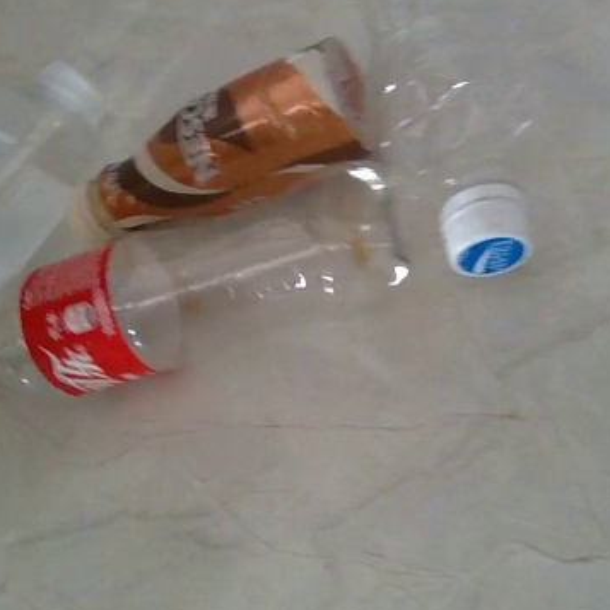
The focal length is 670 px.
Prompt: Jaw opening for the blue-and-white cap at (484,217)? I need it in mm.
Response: The blue-and-white cap at (484,217): about 30 millimeters.

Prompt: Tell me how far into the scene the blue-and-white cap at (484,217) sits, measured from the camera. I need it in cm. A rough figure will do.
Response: Somewhere near 24 centimeters.

